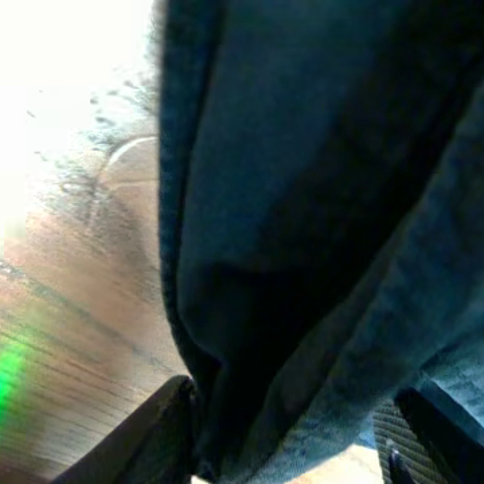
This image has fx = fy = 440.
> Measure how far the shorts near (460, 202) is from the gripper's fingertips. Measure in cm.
Something like 5.5 cm.
